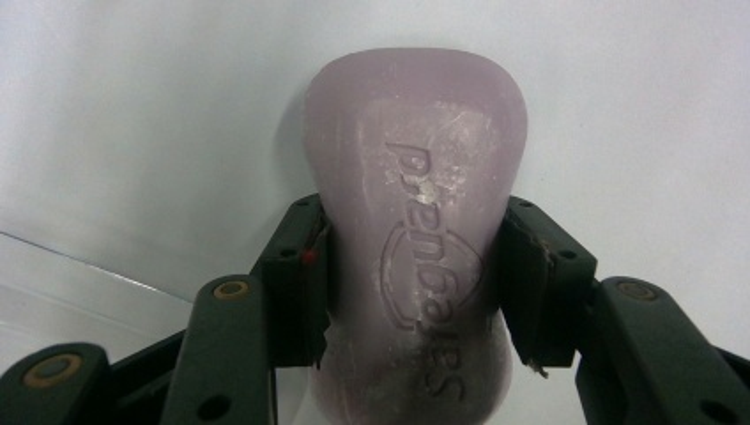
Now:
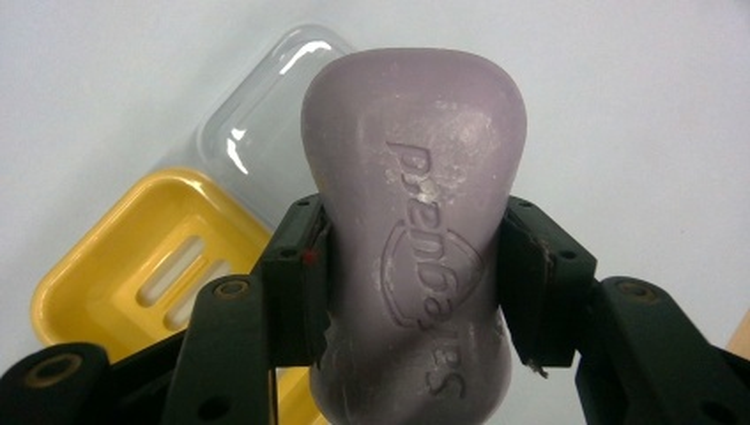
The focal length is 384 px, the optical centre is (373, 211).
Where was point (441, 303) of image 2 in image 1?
moved
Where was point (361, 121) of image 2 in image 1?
moved
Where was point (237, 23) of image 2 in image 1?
out of view
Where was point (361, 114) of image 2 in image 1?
moved
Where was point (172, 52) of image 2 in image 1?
out of view
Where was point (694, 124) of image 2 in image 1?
[676, 124]
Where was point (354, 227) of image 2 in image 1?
moved
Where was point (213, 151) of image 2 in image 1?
out of view
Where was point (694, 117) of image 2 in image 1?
[674, 109]
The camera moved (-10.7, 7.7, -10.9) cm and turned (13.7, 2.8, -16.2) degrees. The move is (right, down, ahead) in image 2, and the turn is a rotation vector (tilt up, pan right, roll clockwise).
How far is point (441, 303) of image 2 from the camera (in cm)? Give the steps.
Match in image 1: it moved, so can't triangulate
Estimated depth ≈ 7.3 cm
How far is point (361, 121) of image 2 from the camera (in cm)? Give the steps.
Match in image 1: it moved, so can't triangulate
Estimated depth ≈ 7.0 cm
